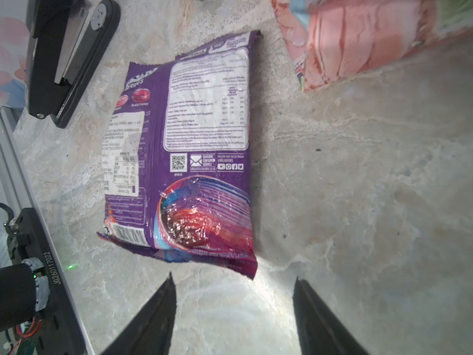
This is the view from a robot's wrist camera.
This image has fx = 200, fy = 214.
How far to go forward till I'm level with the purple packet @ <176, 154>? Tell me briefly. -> Roughly 65 millimetres.
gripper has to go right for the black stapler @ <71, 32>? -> no
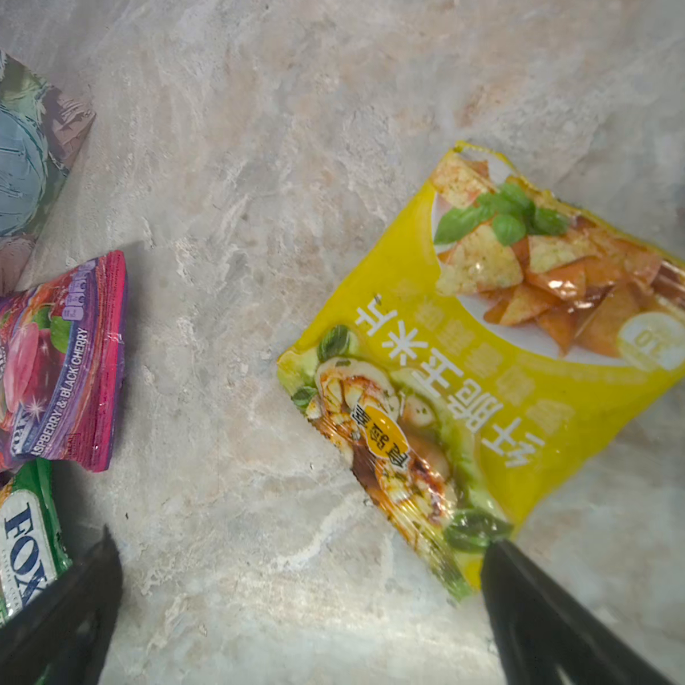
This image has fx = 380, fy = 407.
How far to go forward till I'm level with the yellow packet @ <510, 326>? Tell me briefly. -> Roughly 84 millimetres.
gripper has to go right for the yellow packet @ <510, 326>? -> yes
